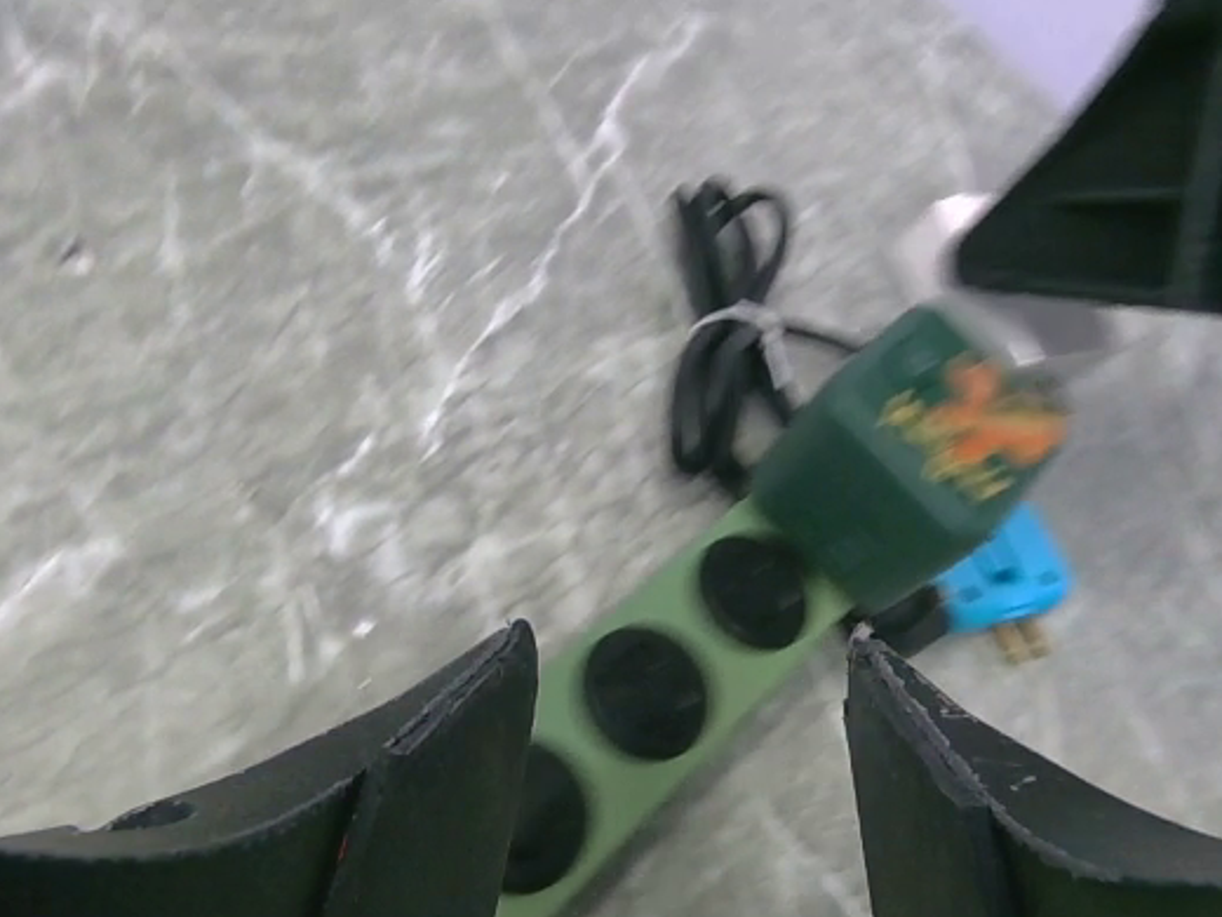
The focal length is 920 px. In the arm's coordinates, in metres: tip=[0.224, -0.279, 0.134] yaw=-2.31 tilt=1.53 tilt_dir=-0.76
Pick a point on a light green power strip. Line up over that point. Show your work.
Light green power strip: at (626, 791)
Where the gripper would land: (567, 830)
Gap right in the picture ≈ 0.013 m
Gap up in the picture ≈ 0.012 m
Picture right, in the arm's axes = (cos(yaw), sin(yaw)) = (cos(-2.31), sin(-2.31)) = (-0.674, -0.739)
Picture up, in the arm's axes = (-sin(yaw), cos(yaw)) = (0.739, -0.674)
Move = gap right × picture right + gap up × picture up = 0.013 × (-0.674, -0.739) + 0.012 × (0.739, -0.674) = (0.000, -0.018) m
Target = tip + move = (0.224, -0.279) + (0.000, -0.018) = (0.224, -0.297) m
Distance to move = √(0.000² + (-0.018)²) = 0.018 m
Lined up before moving (within 0.02 m)? 0.018 < 0.02, so yes
